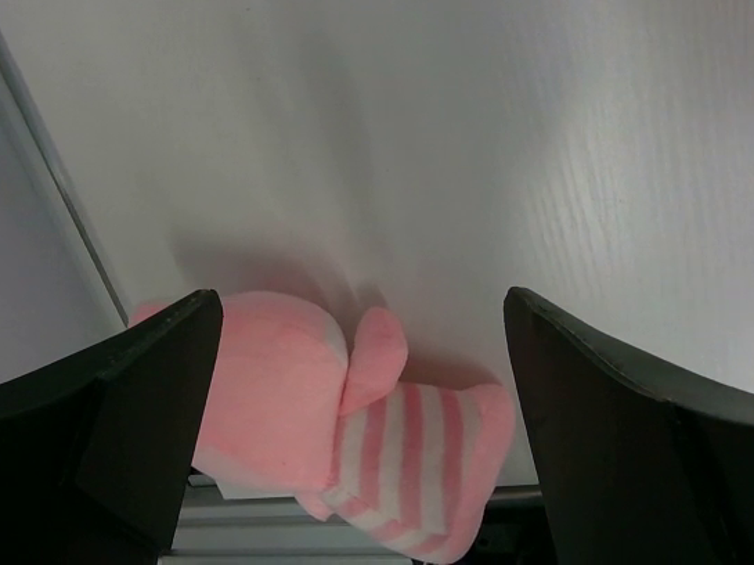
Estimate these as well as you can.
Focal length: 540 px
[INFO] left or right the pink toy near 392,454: Right
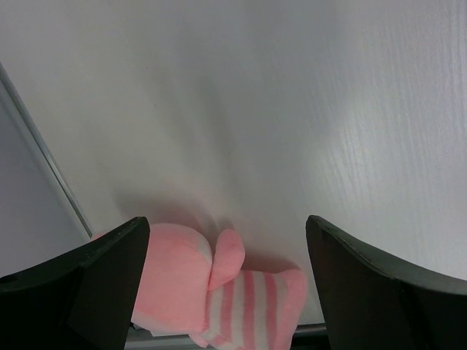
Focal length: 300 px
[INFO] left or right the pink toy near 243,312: Right
